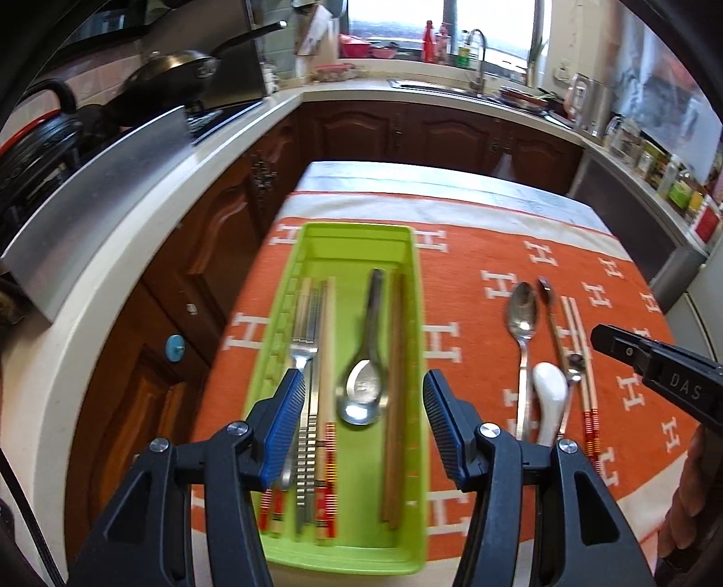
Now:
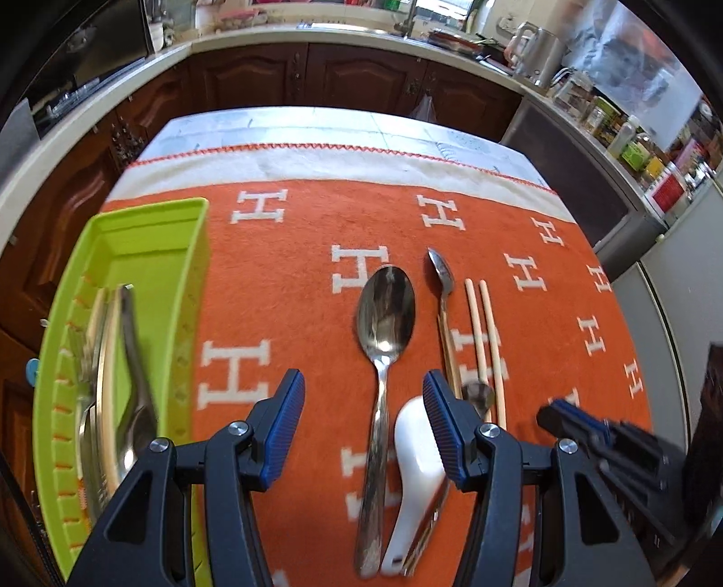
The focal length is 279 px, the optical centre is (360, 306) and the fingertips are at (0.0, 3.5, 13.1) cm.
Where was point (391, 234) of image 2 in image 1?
[514, 266]
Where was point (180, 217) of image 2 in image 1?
[386, 237]
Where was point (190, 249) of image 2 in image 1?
[415, 257]
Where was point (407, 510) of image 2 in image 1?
[545, 428]
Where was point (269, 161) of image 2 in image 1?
[423, 209]
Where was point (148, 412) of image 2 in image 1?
[379, 361]
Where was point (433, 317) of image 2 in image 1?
[546, 317]
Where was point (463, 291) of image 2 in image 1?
[561, 303]
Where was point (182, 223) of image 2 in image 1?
[387, 241]
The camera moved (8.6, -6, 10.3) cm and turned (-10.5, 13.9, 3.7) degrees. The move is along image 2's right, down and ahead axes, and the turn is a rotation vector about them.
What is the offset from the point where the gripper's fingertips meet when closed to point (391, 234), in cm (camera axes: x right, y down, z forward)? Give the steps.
Same point in image 1: (514, 266)
Lens distortion: too large to triangulate
Estimated depth ≈ 23.5 cm
Right of the camera ≈ 2.7 cm
Down from the camera ≈ -6.3 cm
From the fingertips = (right, down, depth) - fingertips = (2.7, -6.3, 23.5) - (0.0, 3.5, 13.1) = (2.7, -9.8, 10.4) cm
Between the fingers? no
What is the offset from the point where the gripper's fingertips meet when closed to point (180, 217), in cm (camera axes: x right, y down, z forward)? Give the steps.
Same point in image 1: (386, 237)
Lens distortion: too large to triangulate
Estimated depth ≈ 16.4 cm
Right of the camera ≈ -13.0 cm
Down from the camera ≈ -6.5 cm
From the fingertips = (right, down, depth) - fingertips = (-13.0, -6.5, 16.4) - (0.0, 3.5, 13.1) = (-13.0, -10.0, 3.3) cm
Between the fingers? no
